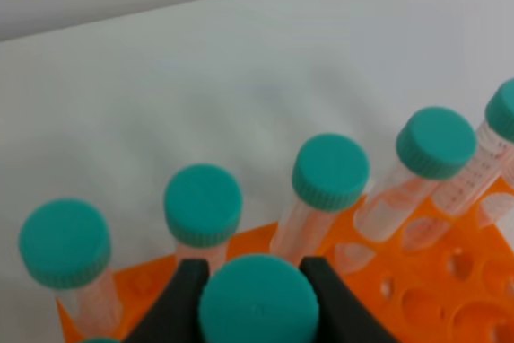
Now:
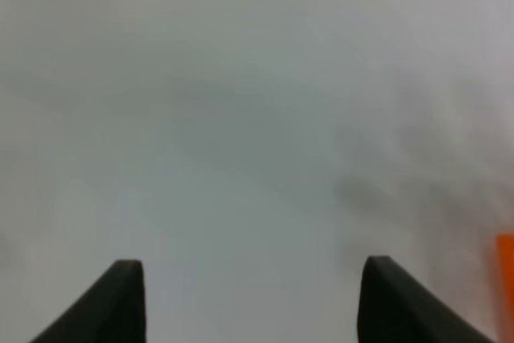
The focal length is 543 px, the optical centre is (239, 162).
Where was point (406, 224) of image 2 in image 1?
out of view
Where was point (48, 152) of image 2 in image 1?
out of view
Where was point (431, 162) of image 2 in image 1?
out of view
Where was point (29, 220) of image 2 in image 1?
out of view
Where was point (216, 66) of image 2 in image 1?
out of view
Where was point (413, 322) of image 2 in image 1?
on the gripper
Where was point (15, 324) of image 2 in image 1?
out of view
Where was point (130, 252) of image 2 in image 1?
out of view
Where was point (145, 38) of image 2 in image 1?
out of view
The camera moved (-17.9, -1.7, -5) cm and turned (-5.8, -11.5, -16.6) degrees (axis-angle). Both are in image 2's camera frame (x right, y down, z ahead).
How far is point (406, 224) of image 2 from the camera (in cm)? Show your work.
Same point in image 1: out of view, so can't triangulate
Depth by eye ≈ 29.2 cm
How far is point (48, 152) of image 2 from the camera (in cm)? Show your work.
Same point in image 1: out of view, so can't triangulate
Depth by eye ≈ 29.6 cm
